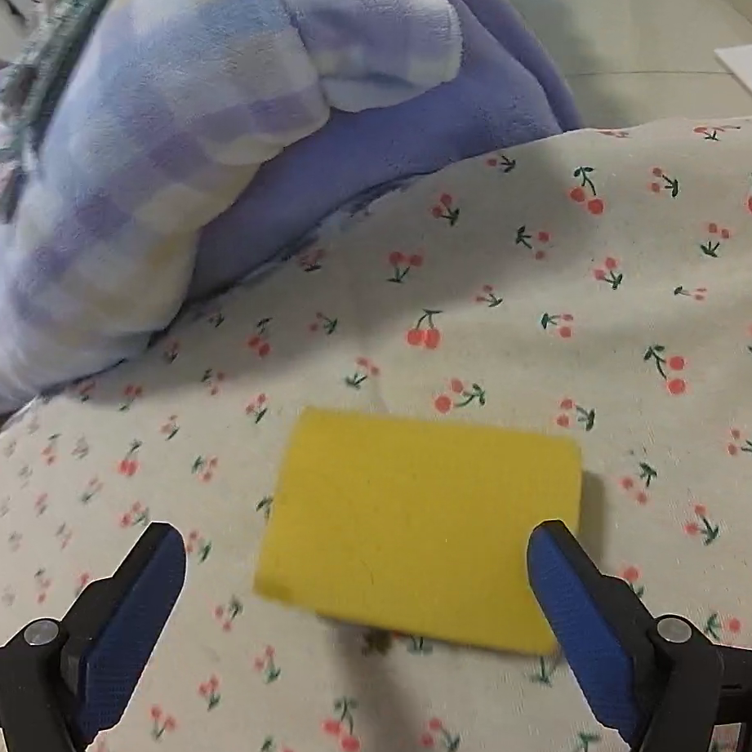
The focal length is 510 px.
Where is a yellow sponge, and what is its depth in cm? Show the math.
Position in the image: (397, 526)
Edge pixels: (402, 631), (437, 421)
Size in the image = √((437 - 402)² + (631 - 421)²) = 213 px
Actual size ≈ 5.7 cm
Distance from the camera = focal length · actual size / size in the image = 510 · 5.7 / 213 = 13.6 cm
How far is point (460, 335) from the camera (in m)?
0.180
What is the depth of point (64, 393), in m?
0.269
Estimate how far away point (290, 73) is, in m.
0.125
